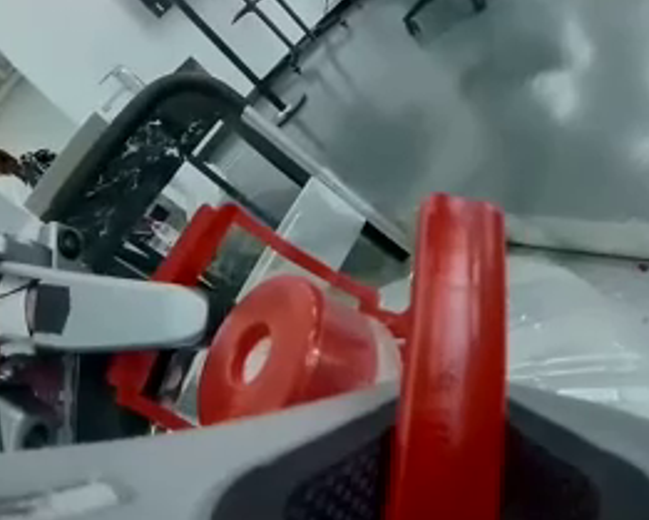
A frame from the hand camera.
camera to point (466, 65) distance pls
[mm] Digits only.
1010
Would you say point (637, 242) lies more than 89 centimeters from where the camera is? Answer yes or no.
No
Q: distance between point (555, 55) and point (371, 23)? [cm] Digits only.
178.7
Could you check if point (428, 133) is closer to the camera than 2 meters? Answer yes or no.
Yes
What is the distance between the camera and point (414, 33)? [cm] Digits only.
148.7
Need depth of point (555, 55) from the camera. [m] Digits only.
0.722
